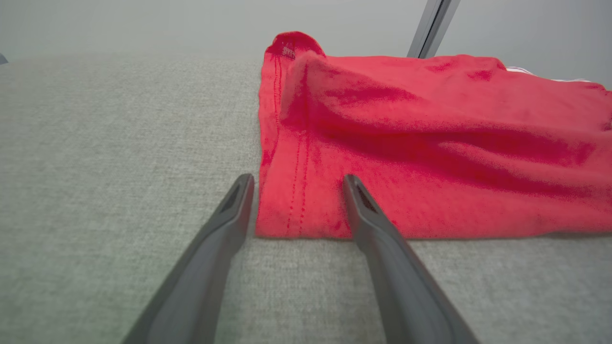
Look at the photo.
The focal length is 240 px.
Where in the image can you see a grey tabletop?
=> (110,144)
